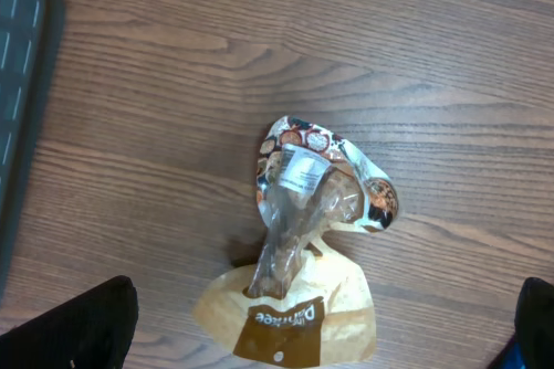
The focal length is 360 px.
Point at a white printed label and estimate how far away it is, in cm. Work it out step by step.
Location: (303, 168)
Edges: (295, 191), (309, 149)
Size in the image = sqrt((309 - 295)**2 + (191 - 149)**2) = 44 px
Physical size ~ 3.6 cm
Depth = focal length * physical size / size in the image = 360 * 3.6 / 44 = 29.5 cm
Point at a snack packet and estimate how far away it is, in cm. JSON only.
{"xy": [283, 309], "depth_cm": 28.9}
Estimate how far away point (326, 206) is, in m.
0.28
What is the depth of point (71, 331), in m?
0.07
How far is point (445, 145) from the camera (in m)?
0.33
